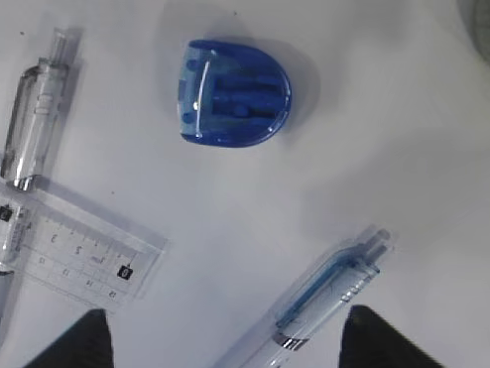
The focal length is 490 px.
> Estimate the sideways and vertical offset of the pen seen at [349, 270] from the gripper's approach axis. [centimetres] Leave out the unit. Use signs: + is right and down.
(5.4, 3.2)
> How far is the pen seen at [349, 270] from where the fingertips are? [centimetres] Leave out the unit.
10.0
